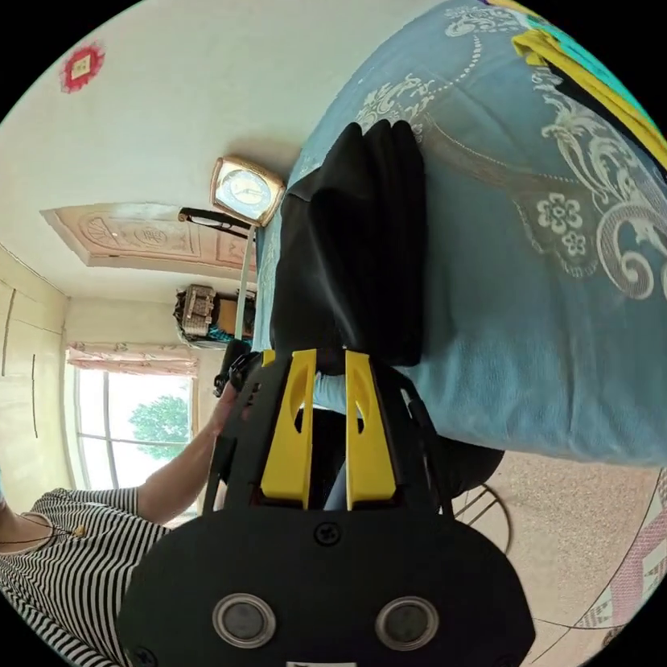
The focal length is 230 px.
Prompt: Can you tell me which is farther away, the point at (191, 304) or the point at (203, 235)?
Response: the point at (191, 304)

Prompt: Report the depth value at the point at (199, 255).
Response: 199 cm

Prompt: Can you tell me whether the point at (246, 195) or the point at (191, 233) is closer to the camera?
Response: the point at (246, 195)

Prompt: From this vantage point, how far off is the point at (245, 447)?
Response: 7 cm

